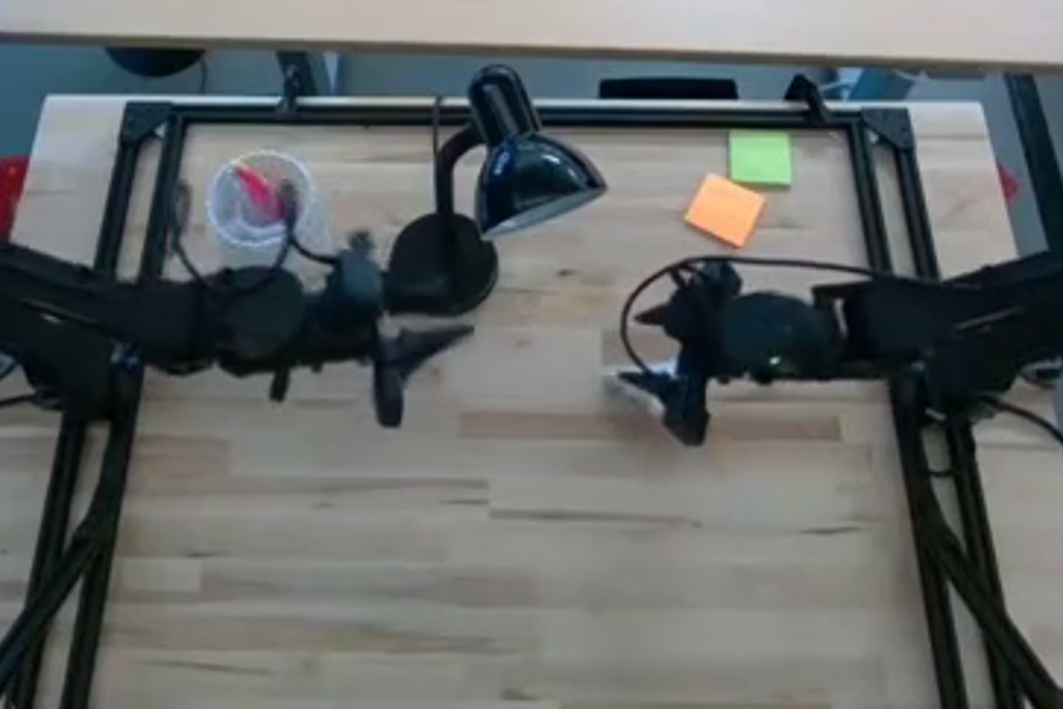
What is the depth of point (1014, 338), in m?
0.856
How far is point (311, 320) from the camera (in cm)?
79.7
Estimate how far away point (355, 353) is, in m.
0.811
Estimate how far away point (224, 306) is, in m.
0.716
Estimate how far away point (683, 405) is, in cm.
83.6
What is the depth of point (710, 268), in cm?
89.9
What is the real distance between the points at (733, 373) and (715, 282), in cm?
9.2
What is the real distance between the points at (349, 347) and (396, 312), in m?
0.076
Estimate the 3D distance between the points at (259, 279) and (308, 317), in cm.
8.3
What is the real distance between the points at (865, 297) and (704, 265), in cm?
16.8
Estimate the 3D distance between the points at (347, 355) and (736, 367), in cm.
34.9
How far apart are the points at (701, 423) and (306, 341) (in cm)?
36.2
